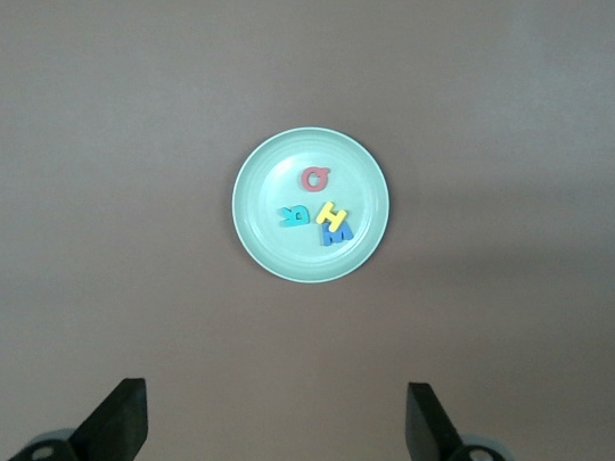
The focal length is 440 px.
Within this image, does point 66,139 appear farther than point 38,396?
No

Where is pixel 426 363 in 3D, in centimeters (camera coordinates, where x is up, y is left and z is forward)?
(-18.8, -16.8, 62.0)

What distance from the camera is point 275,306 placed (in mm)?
612

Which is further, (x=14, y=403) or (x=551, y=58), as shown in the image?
(x=14, y=403)

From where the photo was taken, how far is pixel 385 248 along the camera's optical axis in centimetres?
59.3

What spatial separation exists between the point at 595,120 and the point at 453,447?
1.923 feet

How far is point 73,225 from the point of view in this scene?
1.968ft

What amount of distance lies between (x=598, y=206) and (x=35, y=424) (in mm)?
859

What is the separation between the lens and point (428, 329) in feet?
2.005

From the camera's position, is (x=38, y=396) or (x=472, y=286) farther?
(x=38, y=396)

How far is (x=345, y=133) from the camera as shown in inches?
22.45

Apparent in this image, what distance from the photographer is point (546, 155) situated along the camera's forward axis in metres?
0.567

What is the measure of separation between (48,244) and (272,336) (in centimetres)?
33.6

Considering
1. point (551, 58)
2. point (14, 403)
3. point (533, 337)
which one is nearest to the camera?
point (551, 58)

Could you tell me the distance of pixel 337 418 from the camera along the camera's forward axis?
0.639 metres

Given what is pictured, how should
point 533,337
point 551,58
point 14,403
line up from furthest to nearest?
point 14,403 > point 533,337 > point 551,58

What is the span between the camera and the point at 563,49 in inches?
21.49

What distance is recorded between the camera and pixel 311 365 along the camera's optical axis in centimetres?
62.6

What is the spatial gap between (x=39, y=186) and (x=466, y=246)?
0.581 m

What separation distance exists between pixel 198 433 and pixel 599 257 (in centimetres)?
61.8

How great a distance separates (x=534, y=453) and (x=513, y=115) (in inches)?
19.18

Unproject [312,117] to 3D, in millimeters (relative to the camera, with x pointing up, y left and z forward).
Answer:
(144, -6, 567)

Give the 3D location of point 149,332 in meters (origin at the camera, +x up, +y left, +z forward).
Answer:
(-0.146, 0.225, 0.624)
